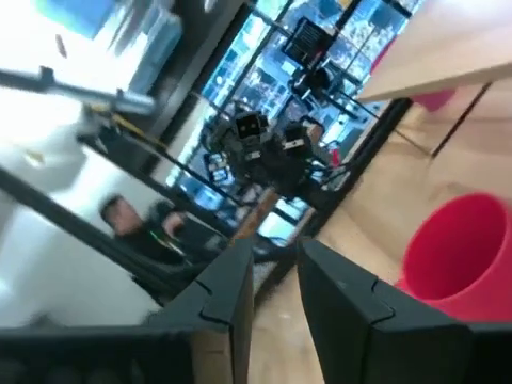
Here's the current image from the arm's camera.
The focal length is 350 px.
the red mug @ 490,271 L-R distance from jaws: Right: 12.4 cm.
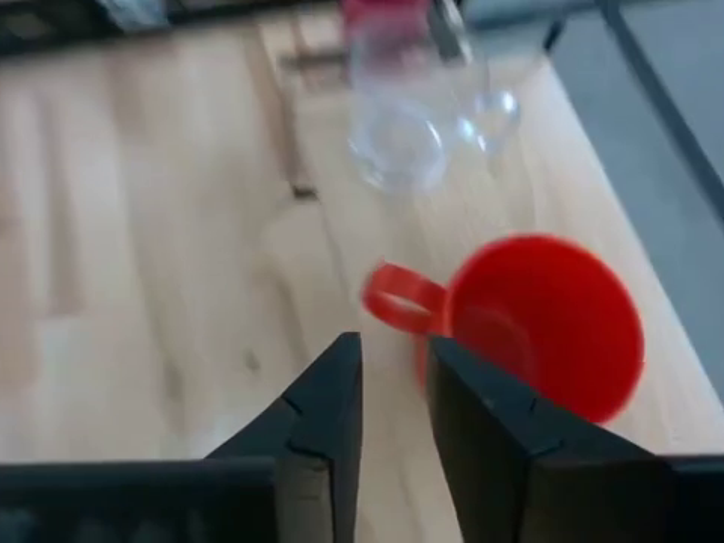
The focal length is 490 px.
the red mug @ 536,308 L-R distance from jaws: Right: 8.3 cm.
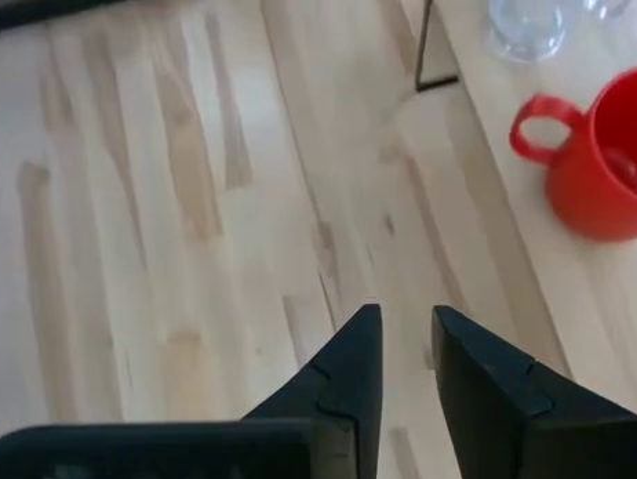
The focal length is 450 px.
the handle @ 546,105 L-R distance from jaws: Right: 9.0 cm.
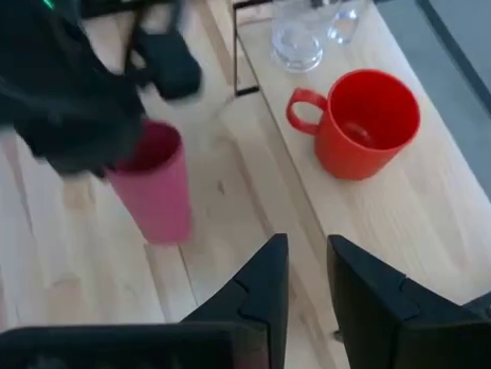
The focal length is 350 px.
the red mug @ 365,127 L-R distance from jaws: Right: 8.0 cm.
